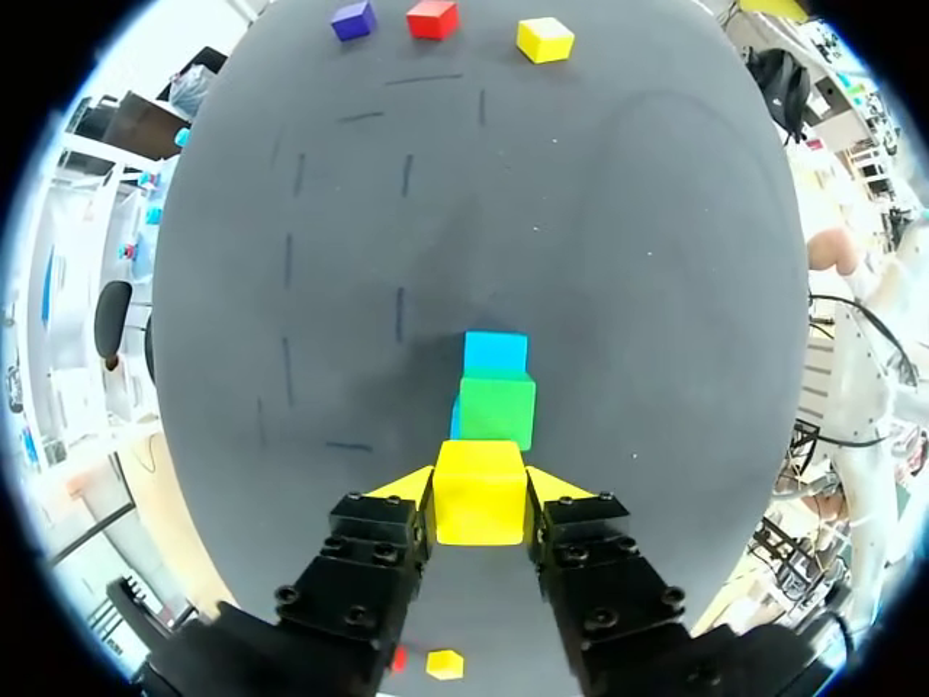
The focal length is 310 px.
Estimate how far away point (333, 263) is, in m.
0.171
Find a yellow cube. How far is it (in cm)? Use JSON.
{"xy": [479, 478], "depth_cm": 9.5}
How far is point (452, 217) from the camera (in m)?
0.168
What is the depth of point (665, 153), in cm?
15.8
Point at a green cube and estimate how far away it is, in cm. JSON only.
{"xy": [498, 398], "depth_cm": 11.9}
